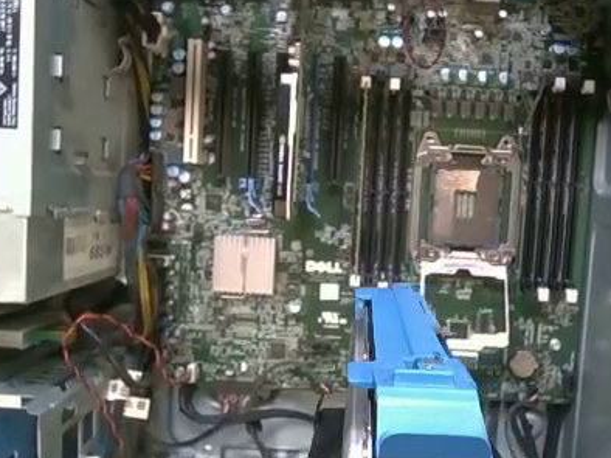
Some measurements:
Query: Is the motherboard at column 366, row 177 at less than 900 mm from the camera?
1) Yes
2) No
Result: 1
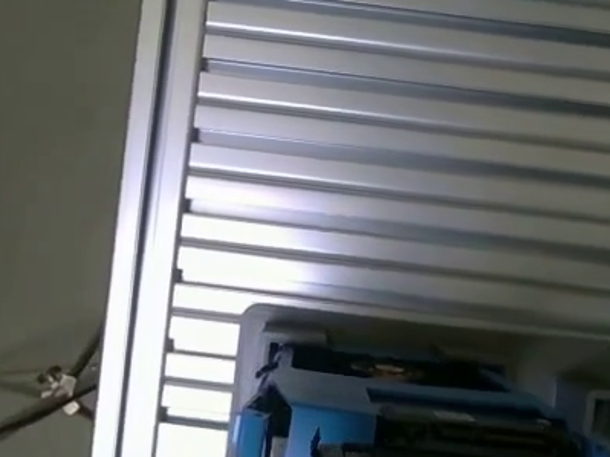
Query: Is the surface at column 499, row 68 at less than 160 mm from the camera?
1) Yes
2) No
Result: 2
